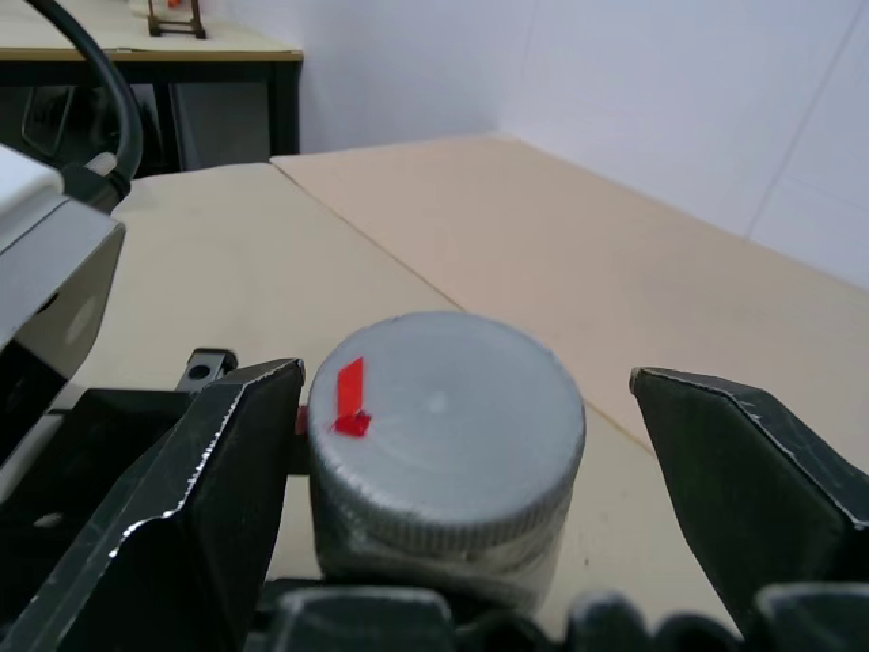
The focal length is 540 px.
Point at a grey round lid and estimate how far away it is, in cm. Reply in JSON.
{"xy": [466, 455], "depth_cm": 8.0}
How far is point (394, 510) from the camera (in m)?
0.07
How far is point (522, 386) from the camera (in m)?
0.09
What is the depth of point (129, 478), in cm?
6.1
